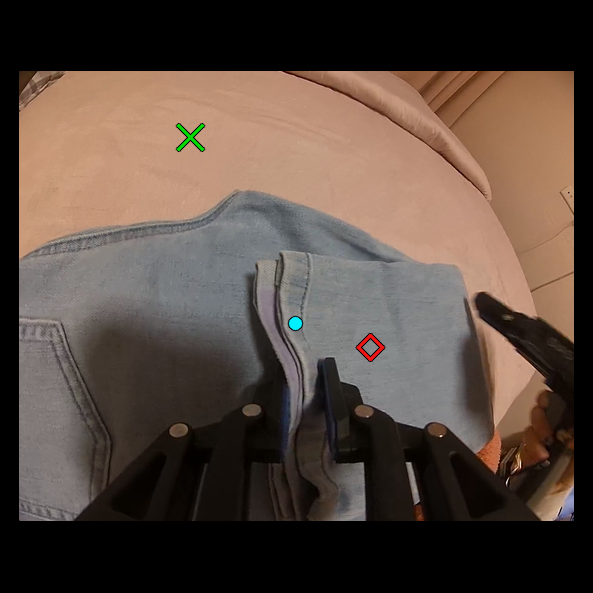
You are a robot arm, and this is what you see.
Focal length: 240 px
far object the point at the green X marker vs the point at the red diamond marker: The point at the green X marker.
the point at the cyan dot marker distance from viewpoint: 4.5 inches.
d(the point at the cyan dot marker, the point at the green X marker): 7.4 inches.
